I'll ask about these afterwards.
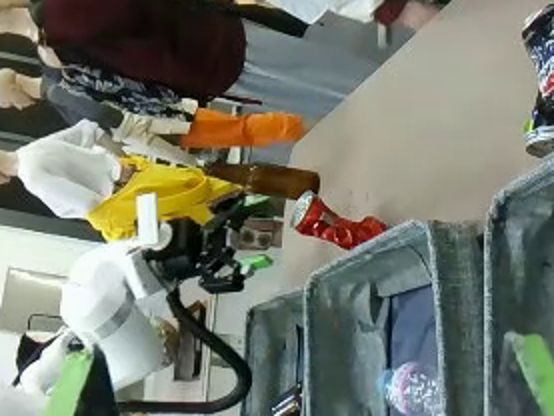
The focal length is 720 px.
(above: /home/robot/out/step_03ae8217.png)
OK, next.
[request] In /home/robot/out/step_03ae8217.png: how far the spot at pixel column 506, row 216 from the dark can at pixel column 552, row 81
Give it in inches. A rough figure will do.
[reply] The distance is about 5 inches.
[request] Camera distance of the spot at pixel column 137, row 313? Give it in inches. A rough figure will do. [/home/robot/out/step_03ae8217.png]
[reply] Depth: 40 inches.
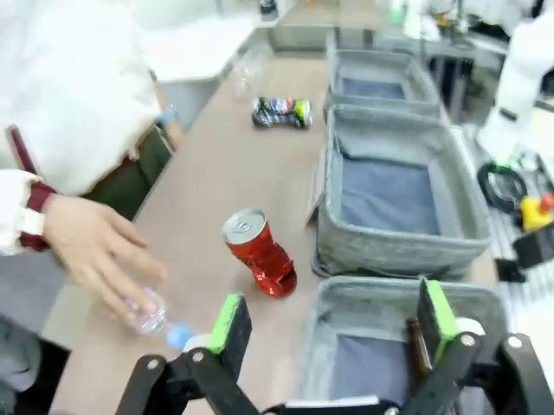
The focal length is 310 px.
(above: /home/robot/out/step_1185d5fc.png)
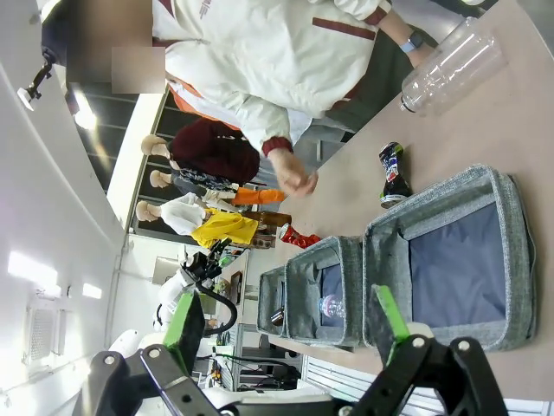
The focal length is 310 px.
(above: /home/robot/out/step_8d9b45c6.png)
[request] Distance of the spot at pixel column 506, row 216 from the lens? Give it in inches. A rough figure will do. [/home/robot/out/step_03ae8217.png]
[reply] 21 inches.
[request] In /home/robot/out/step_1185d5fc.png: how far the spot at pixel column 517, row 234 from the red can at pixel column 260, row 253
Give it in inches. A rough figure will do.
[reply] About 25 inches apart.
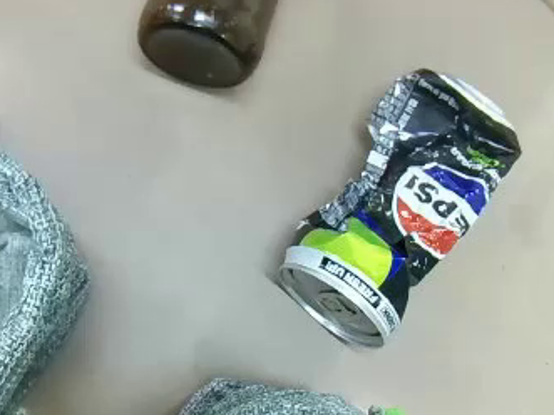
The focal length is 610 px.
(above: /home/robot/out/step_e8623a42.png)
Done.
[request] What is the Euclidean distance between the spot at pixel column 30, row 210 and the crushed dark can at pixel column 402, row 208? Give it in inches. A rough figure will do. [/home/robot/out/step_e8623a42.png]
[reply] Approximately 6 inches.
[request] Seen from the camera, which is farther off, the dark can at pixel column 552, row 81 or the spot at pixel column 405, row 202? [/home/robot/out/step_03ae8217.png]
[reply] The spot at pixel column 405, row 202 is further.
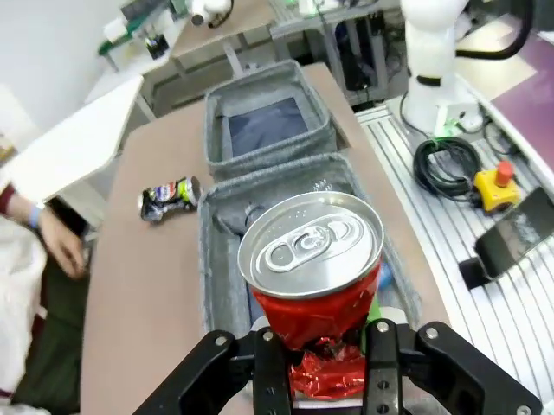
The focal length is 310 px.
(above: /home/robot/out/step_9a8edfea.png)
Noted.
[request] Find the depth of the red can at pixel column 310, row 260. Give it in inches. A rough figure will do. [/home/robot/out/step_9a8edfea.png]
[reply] It's about 4 inches away.
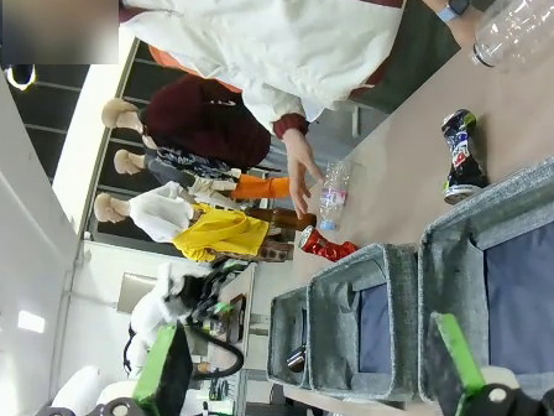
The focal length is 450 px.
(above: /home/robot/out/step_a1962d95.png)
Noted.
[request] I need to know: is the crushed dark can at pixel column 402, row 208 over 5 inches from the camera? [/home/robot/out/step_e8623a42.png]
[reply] Yep
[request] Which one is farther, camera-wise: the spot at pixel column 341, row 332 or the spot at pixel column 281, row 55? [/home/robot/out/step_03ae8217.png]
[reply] That's the spot at pixel column 281, row 55.
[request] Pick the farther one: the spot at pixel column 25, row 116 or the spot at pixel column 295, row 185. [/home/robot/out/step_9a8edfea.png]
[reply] That would be the spot at pixel column 25, row 116.
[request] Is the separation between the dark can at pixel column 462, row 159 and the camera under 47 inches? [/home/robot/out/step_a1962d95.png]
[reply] Yep
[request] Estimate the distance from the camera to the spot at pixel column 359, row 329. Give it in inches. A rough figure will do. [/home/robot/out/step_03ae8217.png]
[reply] About 34 inches.
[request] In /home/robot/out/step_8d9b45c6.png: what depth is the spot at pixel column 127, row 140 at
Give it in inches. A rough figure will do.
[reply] Roughly 205 inches.
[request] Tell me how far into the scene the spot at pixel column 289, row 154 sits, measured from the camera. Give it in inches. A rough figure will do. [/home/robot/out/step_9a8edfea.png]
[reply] The spot at pixel column 289, row 154 sits about 19 inches away.
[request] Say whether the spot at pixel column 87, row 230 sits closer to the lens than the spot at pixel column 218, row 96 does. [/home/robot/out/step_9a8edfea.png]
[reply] Nope
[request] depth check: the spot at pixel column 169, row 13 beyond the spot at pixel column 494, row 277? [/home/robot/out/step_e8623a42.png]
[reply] Nope
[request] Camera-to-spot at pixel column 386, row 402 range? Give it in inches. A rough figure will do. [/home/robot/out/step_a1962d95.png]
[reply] I'd estimate 27 inches.
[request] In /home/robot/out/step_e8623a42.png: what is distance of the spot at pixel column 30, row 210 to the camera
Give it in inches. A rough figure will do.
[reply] The camera is 6 inches from the spot at pixel column 30, row 210.
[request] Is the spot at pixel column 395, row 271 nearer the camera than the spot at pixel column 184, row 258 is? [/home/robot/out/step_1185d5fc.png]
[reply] Yep
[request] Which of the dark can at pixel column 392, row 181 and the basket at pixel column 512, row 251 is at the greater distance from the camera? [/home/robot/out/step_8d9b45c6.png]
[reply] The farther one is the dark can.
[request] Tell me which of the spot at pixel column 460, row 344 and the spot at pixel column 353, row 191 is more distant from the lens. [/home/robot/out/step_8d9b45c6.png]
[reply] The spot at pixel column 353, row 191 is farther.
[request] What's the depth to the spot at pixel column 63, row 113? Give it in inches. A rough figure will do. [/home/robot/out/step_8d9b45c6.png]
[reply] It's 92 inches away.
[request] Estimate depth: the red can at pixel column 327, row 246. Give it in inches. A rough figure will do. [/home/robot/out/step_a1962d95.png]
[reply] 35 inches, roughly.
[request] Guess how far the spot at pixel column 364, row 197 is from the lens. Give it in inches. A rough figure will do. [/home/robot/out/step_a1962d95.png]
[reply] Roughly 37 inches.
